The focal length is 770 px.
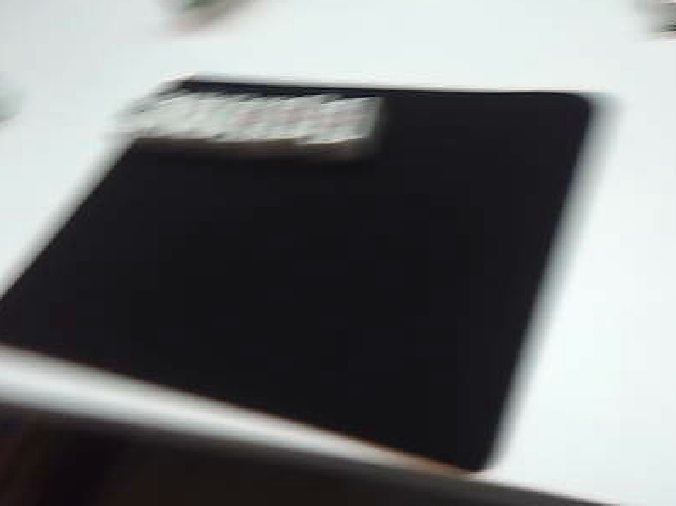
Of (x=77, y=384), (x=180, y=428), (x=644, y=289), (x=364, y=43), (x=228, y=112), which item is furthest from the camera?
(x=364, y=43)

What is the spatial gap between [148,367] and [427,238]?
0.181m

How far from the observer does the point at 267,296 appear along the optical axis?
47.1cm

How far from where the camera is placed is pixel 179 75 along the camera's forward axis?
0.687 meters

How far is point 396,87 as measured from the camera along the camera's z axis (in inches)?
22.88

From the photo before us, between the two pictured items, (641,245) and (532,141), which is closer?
(641,245)

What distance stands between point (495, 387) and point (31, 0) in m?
0.729

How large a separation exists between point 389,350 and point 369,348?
0.039 feet

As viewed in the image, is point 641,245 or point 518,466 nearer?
point 518,466

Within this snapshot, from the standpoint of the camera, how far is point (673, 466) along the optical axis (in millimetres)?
327

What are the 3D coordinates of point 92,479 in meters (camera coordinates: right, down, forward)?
(-0.369, 0.344, 1.196)

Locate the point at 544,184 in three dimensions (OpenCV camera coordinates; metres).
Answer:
(0.126, -0.042, 0.467)

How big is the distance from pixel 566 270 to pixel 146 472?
0.919 m

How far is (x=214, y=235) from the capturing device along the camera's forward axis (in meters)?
0.525

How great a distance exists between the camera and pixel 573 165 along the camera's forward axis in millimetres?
472

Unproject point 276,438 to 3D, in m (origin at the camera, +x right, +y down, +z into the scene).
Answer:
(-0.032, 0.097, 0.400)

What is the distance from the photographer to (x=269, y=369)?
432 millimetres

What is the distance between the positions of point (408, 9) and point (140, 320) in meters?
0.347

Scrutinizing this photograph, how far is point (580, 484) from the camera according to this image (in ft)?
1.096

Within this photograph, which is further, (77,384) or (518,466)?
(77,384)

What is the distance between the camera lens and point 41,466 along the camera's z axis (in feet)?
4.001

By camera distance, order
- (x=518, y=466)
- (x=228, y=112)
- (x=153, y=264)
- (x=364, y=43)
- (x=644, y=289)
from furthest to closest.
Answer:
(x=364, y=43), (x=228, y=112), (x=153, y=264), (x=644, y=289), (x=518, y=466)

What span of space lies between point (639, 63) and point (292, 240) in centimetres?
26.5
